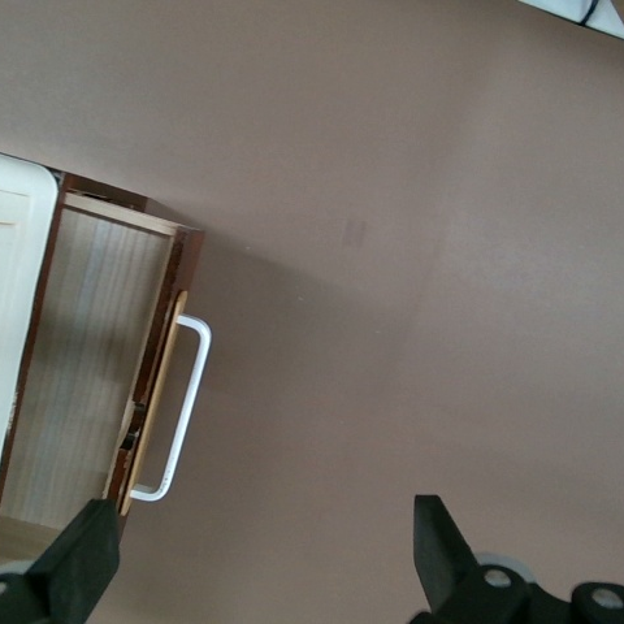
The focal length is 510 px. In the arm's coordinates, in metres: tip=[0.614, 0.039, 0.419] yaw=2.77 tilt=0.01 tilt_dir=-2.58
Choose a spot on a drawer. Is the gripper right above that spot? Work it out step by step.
Drawer: pixel (89, 365)
Spot straight below the gripper: (283, 307)
Offset right in the image ≈ -0.165 m
Offset up in the image ≈ -0.028 m
Image right, in the arm's axes = (cos(yaw), sin(yaw)) = (cos(2.77), sin(2.77)) = (-0.932, 0.363)
Image up, in the arm's axes = (-sin(yaw), cos(yaw)) = (-0.363, -0.932)
Move = offset right × image right + offset up × image up = -0.165 × (-0.932, 0.363) + (-0.028) × (-0.363, -0.932) = (0.164, -0.034) m
Goal = tip + move = (0.614, 0.039) + (0.164, -0.034) = (0.778, 0.005) m
Distance to move = √(0.164² + (-0.034)²) = 0.167 m
Lined up (within 0.02 m)? 0.167 ≥ 0.02, so no
